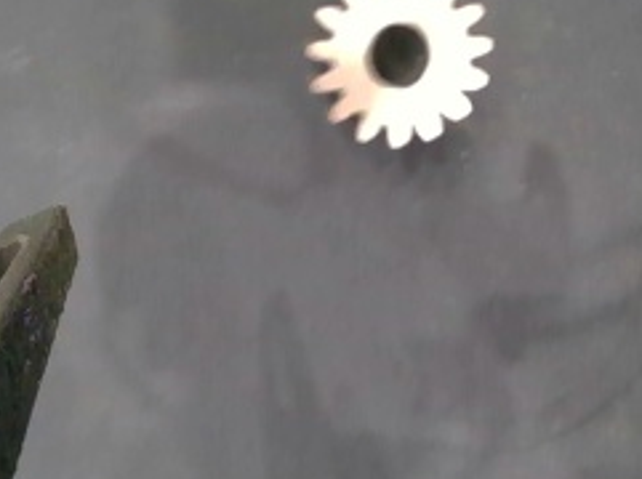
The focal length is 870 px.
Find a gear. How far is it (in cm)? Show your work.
Pixel: (400, 51)
Endpoints: (310, 55), (478, 55)
Size in the image = 478 - 310 = 168 px
Actual size ≈ 4.0 cm
Depth = focal length * actual size / size in the image = 870 * 4.0 / 168 = 20.7 cm
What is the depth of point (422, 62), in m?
0.207
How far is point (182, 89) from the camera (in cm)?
22.4
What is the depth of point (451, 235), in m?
0.243
